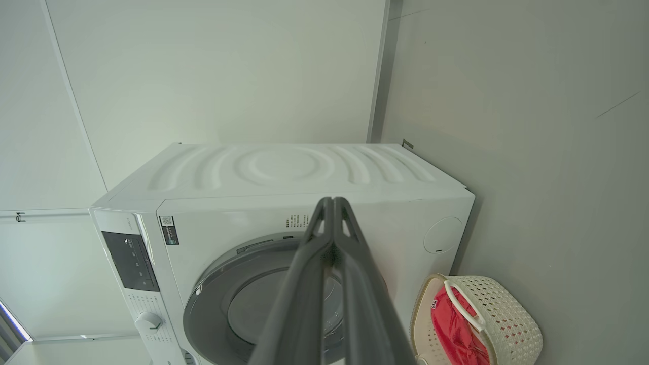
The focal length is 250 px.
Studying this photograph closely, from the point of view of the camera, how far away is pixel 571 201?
0.386 m

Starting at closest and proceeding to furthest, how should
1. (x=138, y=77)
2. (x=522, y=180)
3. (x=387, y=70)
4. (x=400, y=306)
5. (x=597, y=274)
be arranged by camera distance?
(x=597, y=274), (x=522, y=180), (x=400, y=306), (x=138, y=77), (x=387, y=70)

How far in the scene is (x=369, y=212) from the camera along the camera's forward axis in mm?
495

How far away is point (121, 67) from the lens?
75.1 centimetres

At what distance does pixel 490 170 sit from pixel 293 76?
0.668m

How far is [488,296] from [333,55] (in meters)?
0.825

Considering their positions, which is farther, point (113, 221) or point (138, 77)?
point (138, 77)

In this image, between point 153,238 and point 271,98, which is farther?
point 271,98

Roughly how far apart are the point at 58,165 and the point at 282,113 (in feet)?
2.571

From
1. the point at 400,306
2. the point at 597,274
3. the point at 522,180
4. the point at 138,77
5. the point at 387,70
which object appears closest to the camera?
the point at 597,274

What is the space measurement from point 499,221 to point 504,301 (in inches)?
6.34

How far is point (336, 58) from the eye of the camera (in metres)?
0.881

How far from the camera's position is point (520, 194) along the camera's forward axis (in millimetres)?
478

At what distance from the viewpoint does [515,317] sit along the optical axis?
1.396 ft

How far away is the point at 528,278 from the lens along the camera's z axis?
1.498 ft

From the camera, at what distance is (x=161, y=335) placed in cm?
51.6

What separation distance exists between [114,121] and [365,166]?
829 mm

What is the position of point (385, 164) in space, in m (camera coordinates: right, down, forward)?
(0.152, -0.041, 0.603)

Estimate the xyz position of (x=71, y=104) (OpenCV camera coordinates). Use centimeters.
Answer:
(-78.5, -24.2, 75.4)

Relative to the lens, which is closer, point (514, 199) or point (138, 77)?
point (514, 199)

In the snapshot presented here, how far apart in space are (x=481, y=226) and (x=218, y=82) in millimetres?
871

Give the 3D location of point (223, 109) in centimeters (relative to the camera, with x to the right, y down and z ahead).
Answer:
(-34.0, -25.1, 86.6)

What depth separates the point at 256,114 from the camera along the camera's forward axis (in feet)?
2.952
